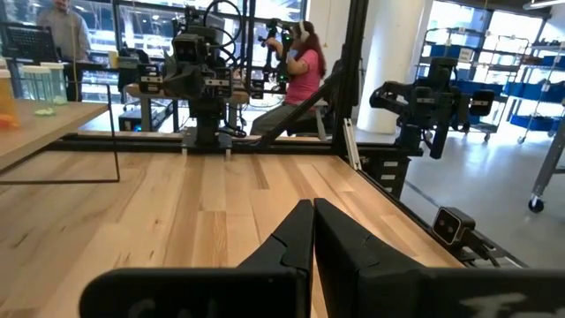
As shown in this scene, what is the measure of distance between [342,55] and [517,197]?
2988 mm

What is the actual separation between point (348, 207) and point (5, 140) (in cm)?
47.4

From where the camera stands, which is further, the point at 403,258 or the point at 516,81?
the point at 516,81

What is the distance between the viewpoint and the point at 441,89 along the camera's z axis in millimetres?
747

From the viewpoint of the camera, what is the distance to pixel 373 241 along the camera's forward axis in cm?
7.0

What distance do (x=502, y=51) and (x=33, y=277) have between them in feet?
19.29

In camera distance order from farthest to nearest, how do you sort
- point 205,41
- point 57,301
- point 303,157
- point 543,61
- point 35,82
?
1. point 543,61
2. point 303,157
3. point 205,41
4. point 35,82
5. point 57,301

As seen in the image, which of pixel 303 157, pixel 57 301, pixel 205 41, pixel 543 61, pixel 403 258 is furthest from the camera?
pixel 543 61

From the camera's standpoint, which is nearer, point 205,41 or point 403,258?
point 403,258

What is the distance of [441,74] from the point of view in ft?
2.47

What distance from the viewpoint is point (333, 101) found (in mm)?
838

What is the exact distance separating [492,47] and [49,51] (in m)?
6.34

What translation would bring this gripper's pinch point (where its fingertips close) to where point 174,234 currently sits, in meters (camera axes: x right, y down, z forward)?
(-0.166, 0.083, 0.292)

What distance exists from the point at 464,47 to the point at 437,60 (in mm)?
4668

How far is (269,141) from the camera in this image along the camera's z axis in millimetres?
775

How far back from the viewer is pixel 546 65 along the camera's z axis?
436.1cm

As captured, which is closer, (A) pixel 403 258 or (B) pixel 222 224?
(A) pixel 403 258

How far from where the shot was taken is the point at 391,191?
2.918 ft

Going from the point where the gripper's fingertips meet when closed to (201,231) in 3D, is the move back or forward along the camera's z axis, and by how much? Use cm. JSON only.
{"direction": "forward", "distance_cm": 30.4}

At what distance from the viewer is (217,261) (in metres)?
0.36

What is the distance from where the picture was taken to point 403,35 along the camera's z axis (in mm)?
4206

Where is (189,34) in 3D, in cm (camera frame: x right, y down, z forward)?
(-18.7, -24.7, 55.2)

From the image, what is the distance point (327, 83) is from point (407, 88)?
25.3 cm

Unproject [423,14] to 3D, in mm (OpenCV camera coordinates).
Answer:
(2147, -2291, 4410)

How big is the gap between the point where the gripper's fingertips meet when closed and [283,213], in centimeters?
38.1

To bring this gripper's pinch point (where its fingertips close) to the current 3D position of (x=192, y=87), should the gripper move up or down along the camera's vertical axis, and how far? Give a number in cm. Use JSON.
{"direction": "up", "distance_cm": 15.4}

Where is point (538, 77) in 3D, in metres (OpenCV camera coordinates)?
(3.964, -1.326, 4.439)
